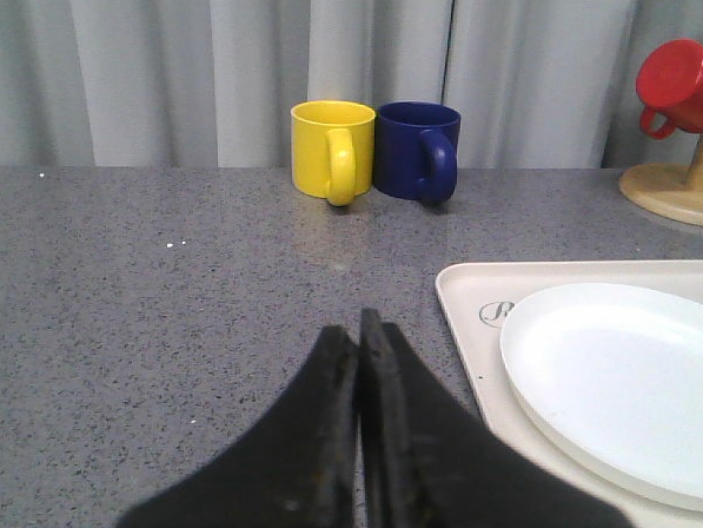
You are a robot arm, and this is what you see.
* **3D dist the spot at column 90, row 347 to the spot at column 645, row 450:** 34 centimeters.
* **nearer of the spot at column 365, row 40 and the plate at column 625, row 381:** The plate at column 625, row 381.
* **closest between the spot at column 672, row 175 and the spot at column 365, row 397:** The spot at column 365, row 397.
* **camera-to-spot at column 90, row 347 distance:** 39 centimeters.
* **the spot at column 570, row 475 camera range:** 31 centimeters.
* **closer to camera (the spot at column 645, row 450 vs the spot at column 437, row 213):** The spot at column 645, row 450.
